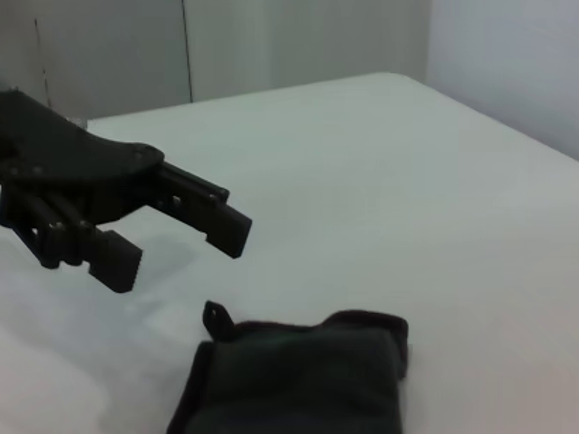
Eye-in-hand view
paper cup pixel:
no paper cup in this image
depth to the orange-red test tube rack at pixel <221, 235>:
can't see any orange-red test tube rack
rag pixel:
<295, 412>
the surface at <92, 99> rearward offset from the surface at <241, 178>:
86.7 centimeters
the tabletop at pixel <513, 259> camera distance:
55.3 centimeters
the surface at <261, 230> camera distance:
58.9 centimeters
